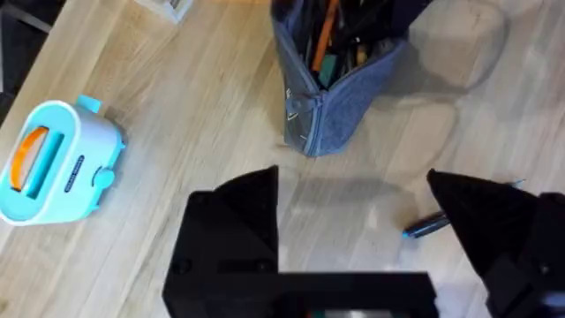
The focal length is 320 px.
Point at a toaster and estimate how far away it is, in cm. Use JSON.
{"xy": [55, 163], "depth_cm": 33.2}
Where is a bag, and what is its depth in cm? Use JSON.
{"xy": [335, 87], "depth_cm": 30.1}
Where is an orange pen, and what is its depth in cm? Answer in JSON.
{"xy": [323, 37], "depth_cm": 37.2}
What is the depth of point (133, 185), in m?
0.42
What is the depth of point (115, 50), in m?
0.44
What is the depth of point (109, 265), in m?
0.41
